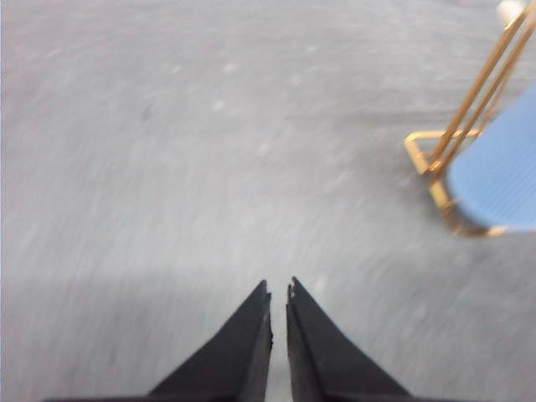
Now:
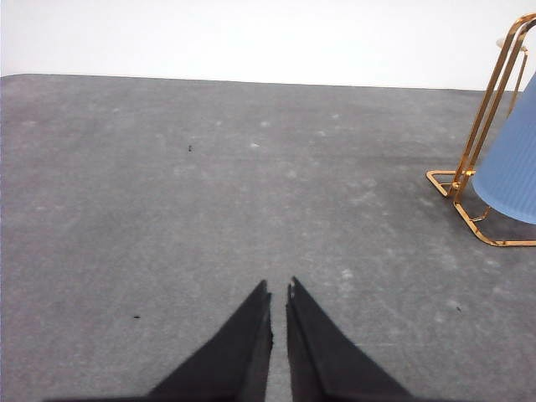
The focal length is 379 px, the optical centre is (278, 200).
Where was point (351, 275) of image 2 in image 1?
[325, 287]
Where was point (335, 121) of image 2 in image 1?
[310, 58]
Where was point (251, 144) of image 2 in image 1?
[216, 102]
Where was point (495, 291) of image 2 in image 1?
[461, 295]
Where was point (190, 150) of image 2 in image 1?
[146, 117]
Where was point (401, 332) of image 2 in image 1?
[370, 353]
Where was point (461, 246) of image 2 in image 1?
[433, 240]
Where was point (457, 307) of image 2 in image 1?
[423, 318]
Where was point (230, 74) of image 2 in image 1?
out of view
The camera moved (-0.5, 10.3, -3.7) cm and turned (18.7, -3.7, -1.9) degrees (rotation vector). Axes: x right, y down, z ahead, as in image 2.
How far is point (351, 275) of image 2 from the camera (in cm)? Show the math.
In image 1: (325, 287)
Lens distortion: small
Corrected for the turn = (325, 287) rotated by (-18.7, 3.7, 1.9) degrees = (353, 438)
Parallax in y = 438 - 275 = 163 px
Pixels from centre = 438 - 200 = 238 px
Depth = (focal length × move down - pixels from centre × move ahead) / parallax = (379 × 10.3 - 238 × (-3.7)) / 163 = (3903.7 - (-880.6)) / 163 = 4784.3 / 163 = 29.4 cm
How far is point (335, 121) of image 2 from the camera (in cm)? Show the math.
In image 1: (310, 58)
Lens distortion: small
Corrected for the turn = (310, 58) rotated by (-18.7, 3.7, 1.9) degrees = (335, 189)
Parallax in y = 189 - 121 = 68 px
Pixels from centre = 189 - 200 = -11 px
Depth = (focal length × move down - pixels from centre × move ahead) / parallax = (379 × 10.3 - (-11) × (-3.7)) / 68 = (3903.7 - 40.7) / 68 = 3863 / 68 = 56.8 cm
